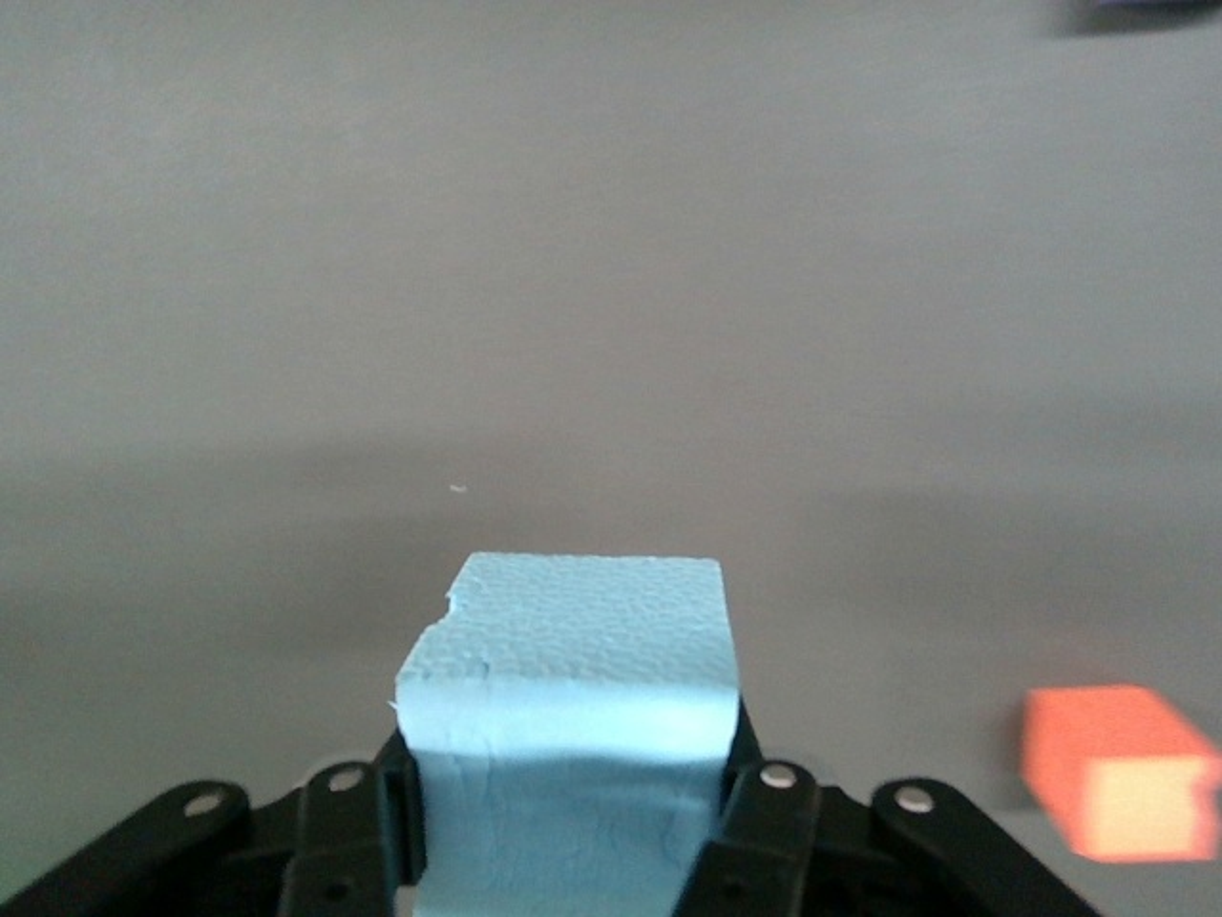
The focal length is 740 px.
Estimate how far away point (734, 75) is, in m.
0.341
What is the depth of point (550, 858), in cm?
12.5
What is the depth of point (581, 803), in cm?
12.3
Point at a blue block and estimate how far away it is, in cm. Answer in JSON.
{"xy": [571, 738], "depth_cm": 12.0}
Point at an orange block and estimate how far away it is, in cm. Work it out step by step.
Pixel: (1117, 768)
Endpoints: (1120, 684), (1120, 862)
Apparent size = 862 − 684 = 178 px
True size ≈ 9.2 cm
Depth = focal length × true size / apparent size = 740 × 9.2 / 178 = 38.2 cm
